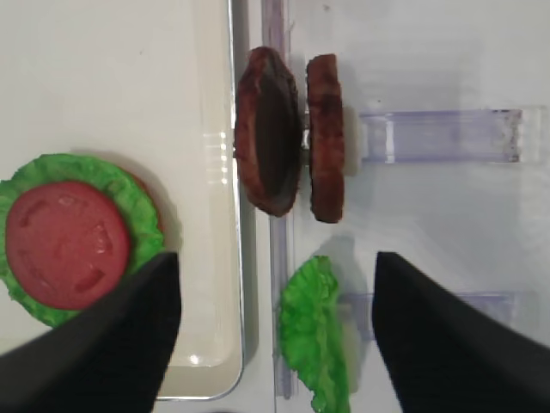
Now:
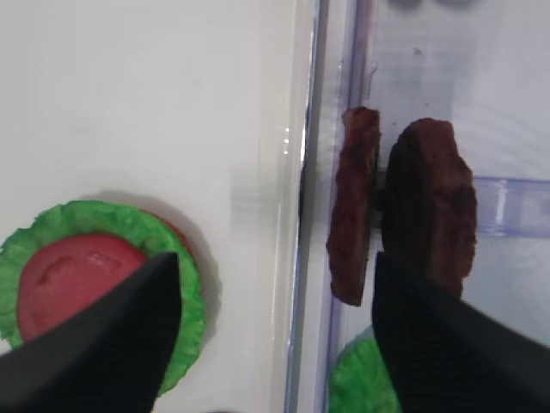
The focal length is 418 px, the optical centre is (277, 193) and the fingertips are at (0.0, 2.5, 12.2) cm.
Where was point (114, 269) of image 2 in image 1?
[83, 209]
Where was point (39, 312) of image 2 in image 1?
[24, 250]
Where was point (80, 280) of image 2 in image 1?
[55, 220]
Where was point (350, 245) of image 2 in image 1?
[245, 149]
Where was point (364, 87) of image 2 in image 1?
[284, 41]
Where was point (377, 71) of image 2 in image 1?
[294, 28]
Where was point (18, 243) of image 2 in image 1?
[2, 194]
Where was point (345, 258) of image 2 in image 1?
[244, 161]
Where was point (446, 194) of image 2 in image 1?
[317, 102]
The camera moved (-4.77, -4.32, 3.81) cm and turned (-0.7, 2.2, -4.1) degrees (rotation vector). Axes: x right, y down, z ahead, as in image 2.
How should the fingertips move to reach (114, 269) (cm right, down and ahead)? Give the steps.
In image 1: (83, 209)
Lens distortion: small
Corrected for the turn = (83, 209) rotated by (0.7, -2.2, 4.1) degrees = (63, 189)
Shift in y = 189 - 269 = -80 px
Pixels from centre = 189 - 193 = -4 px
Depth = (focal length × move down - pixels from centre × move ahead) / shift = (418 × (-4.32) - (-4) × 3.81) / (-80) = (-1805.76 - (-15.24)) / (-80) = -1790.52 / (-80) = 22.4 cm
Right of the camera = (x - centre x) × depth / focal length = (114 - 277) × 22.4 / 418 = -8.7 cm
Down from the camera = (y - centre y) × depth / focal length = (269 - 193) × 22.4 / 418 = 4.1 cm
From the fingertips = (right, down, depth) - fingertips = (-8.7, 4.1, 22.4) - (0.0, 2.5, 12.2) = (-8.7, 1.6, 10.2) cm
If I closed now, would that point be between the fingertips? no
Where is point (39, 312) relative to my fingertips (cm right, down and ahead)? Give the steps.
In image 1: (24, 250)
Lens distortion: small
Corrected for the turn = (24, 250) rotated by (0.7, -2.2, 4.1) degrees = (-1, 227)
Shift in y = 227 - 312 = -85 px
Pixels from centre = 227 - 193 = 34 px
Depth = (focal length × move down - pixels from centre × move ahead) / shift = (418 × (-4.32) - 34 × 3.81) / (-85) = (-1805.76 - 129.54) / (-85) = -1935.3 / (-85) = 22.8 cm
Right of the camera ≈ -12.8 cm
Down from the camera ≈ 6.4 cm
From the fingertips = (right, down, depth) - fingertips = (-12.8, 6.4, 22.8) - (0.0, 2.5, 12.2) = (-12.8, 3.9, 10.6) cm
If I closed now, would that point be between the fingertips? no
